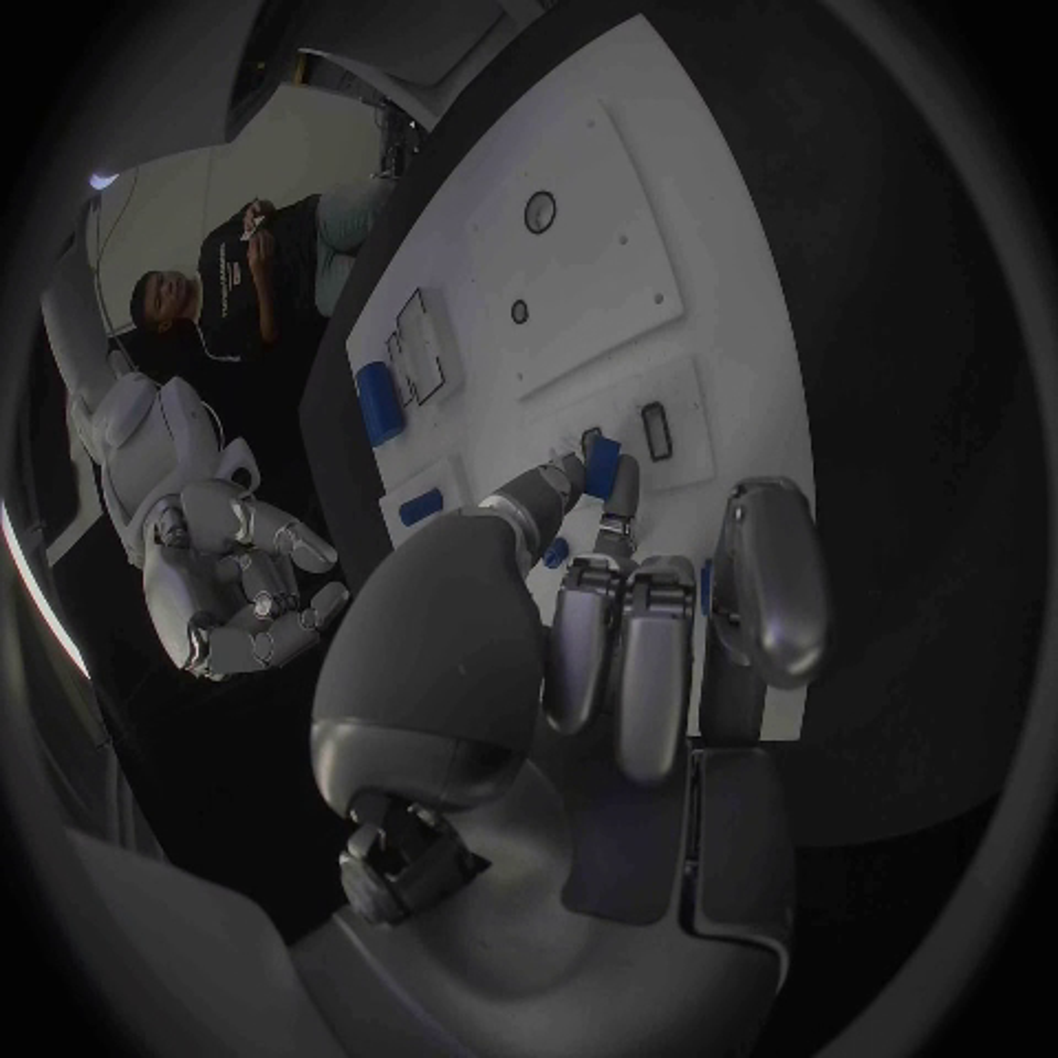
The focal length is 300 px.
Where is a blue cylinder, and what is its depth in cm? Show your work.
Position in the image: (380, 406)
Opposite edges: (370, 365), (389, 440)
Span in pixels = √((389 - 370)² + (440 - 365)²) = 77 px
Real span ≈ 6.0 cm
Distance = focal length · real span / span in pixels = 300 · 6.0 / 77 = 23.4 cm
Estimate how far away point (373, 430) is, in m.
0.250
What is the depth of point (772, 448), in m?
0.118
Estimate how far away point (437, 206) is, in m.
0.177
